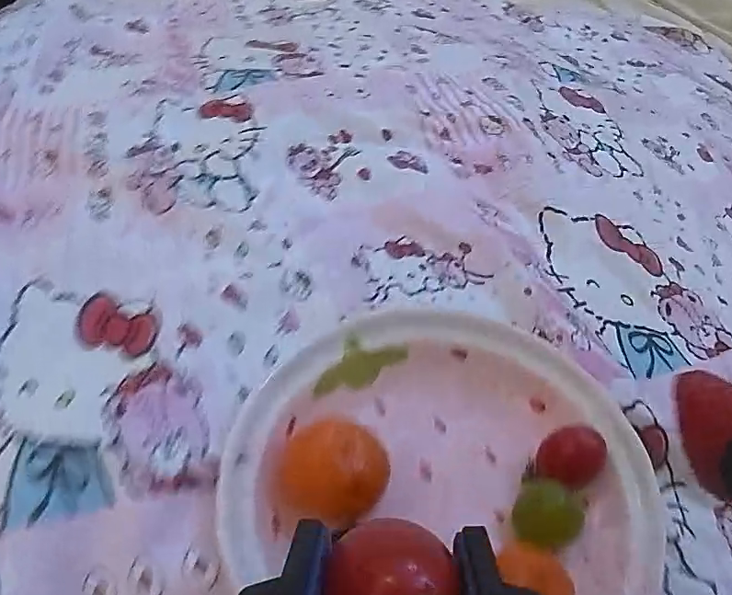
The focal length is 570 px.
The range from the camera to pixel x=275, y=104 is 16.2 inches.
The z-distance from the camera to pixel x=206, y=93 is 16.4 inches.
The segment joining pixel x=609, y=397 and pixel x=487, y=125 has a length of 10.0 inches.
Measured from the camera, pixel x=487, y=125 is 17.0 inches away.
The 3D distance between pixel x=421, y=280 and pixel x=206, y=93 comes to 9.4 inches.
